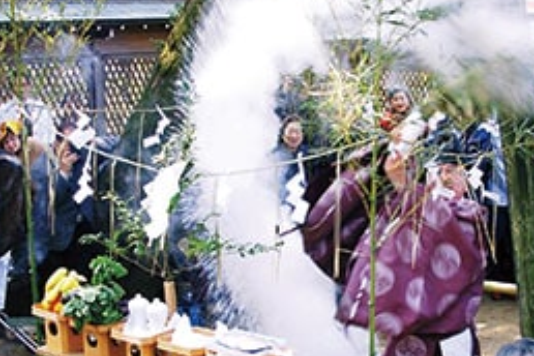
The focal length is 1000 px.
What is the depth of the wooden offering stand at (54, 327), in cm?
512.5
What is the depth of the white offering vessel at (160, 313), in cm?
471.5
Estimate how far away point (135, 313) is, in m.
4.711
